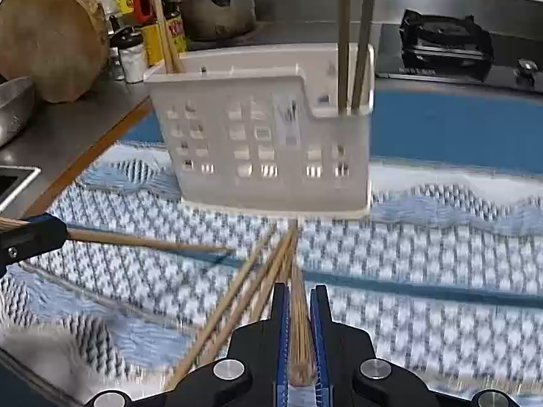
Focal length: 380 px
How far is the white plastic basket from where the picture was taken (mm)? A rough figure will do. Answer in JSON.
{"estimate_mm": 308}

